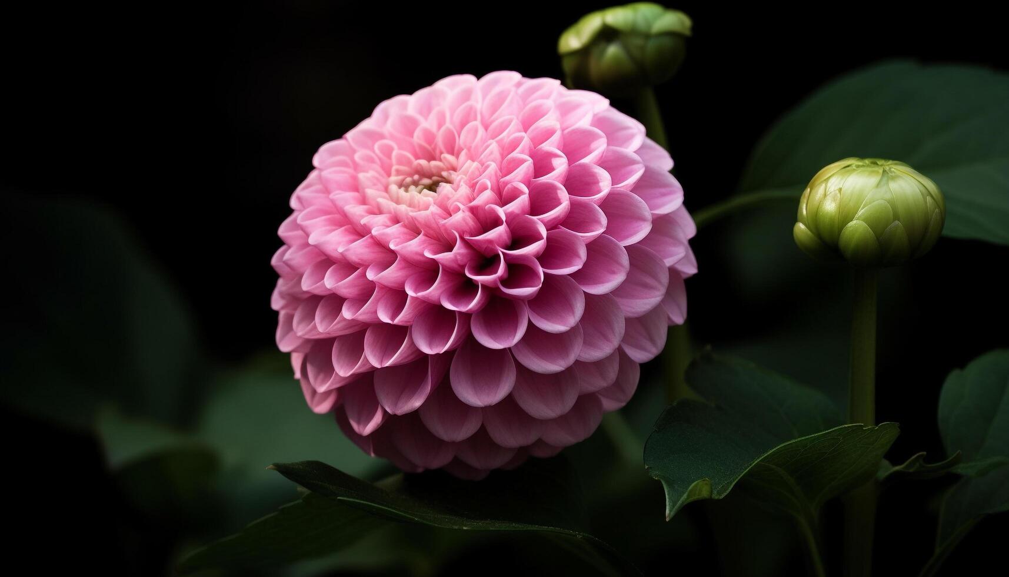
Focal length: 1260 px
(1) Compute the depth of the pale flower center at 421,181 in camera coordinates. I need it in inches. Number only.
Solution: 10.2
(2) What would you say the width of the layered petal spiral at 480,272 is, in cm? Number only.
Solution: 8.3
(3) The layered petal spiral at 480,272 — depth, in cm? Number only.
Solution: 24.0
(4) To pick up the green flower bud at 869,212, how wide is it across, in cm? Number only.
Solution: 2.6
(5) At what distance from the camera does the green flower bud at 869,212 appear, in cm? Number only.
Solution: 21.8
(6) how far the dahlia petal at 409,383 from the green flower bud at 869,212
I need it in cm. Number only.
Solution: 9.0
